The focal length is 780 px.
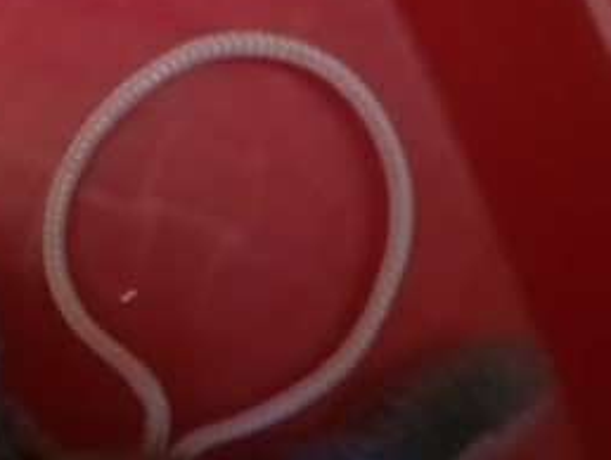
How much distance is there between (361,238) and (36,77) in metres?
0.038

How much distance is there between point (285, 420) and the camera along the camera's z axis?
8.3cm

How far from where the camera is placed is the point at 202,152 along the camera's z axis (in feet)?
0.274

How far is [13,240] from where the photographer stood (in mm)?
78

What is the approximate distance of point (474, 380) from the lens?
0.083 m

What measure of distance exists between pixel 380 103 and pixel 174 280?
28mm

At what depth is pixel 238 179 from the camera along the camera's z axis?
84 millimetres

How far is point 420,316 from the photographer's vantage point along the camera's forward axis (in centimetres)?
8.7

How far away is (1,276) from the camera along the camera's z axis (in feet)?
0.252

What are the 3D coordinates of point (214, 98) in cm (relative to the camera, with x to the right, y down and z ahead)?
(-0.9, -1.4, 8.4)

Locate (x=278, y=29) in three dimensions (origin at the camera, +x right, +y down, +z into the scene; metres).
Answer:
(-0.003, -0.021, 0.086)

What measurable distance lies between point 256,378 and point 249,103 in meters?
0.029

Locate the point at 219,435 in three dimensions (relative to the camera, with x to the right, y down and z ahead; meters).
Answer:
(-0.008, 0.021, 0.081)

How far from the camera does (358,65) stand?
88mm

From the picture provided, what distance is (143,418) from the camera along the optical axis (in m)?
0.080

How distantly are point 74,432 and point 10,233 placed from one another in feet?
0.072
